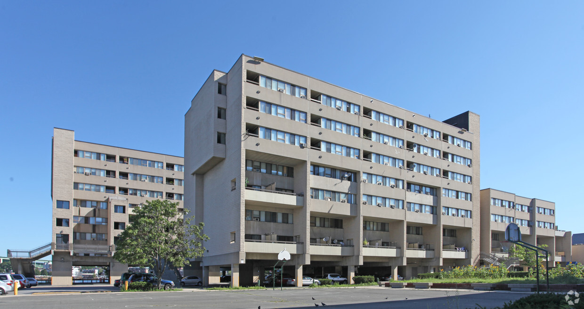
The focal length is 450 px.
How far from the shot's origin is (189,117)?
6481 cm

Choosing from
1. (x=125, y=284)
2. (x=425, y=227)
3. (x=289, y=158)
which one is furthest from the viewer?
(x=425, y=227)

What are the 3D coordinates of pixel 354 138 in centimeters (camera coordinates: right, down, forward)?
(832, -206, 5909)

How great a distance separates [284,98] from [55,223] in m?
45.4

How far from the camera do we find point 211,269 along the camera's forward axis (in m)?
57.6

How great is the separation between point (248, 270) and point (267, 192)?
13.7 m

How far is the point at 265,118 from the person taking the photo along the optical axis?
50969mm

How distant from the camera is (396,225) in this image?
64.8m

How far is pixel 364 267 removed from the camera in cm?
6975

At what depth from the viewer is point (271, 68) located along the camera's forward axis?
173 ft

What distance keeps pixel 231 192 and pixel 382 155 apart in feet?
76.6

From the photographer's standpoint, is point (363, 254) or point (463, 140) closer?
point (363, 254)

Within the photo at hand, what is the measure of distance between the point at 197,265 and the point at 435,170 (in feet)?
128

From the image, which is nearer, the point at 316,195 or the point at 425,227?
the point at 316,195

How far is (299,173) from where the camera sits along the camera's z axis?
180ft

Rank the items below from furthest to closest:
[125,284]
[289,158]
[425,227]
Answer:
[425,227] → [289,158] → [125,284]

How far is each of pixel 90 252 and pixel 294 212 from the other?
39490 millimetres

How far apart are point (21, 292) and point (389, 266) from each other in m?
49.0

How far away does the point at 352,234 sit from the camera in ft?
190

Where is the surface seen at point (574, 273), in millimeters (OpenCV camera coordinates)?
(22724, 9628, 35938)

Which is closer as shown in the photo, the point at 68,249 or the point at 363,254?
the point at 363,254

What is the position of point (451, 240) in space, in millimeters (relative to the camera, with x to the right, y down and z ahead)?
(26812, 14452, 74875)

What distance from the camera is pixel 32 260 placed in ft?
242
